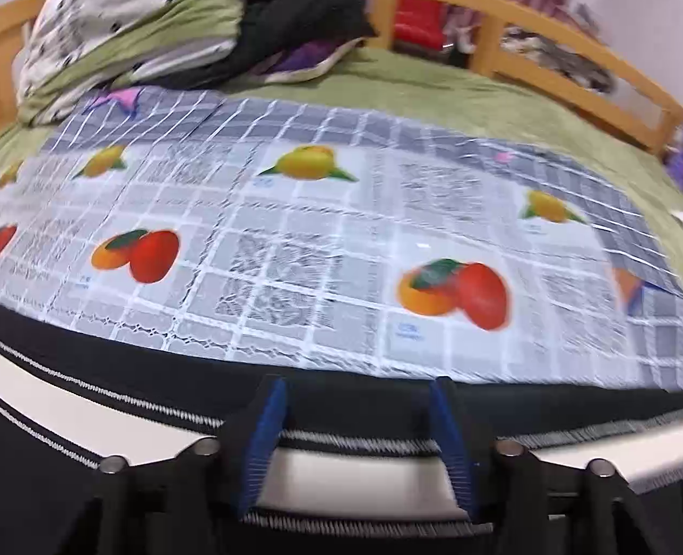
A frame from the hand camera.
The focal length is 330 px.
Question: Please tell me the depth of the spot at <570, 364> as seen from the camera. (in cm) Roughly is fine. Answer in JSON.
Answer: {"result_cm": 19}

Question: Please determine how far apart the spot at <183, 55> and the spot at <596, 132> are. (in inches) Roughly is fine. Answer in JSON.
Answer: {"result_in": 37}

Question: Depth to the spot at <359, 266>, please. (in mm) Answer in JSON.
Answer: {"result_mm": 229}

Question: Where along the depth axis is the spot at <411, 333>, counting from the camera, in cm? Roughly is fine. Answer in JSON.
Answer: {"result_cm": 20}

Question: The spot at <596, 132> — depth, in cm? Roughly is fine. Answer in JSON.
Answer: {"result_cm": 63}

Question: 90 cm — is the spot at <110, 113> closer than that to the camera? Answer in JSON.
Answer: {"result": true}

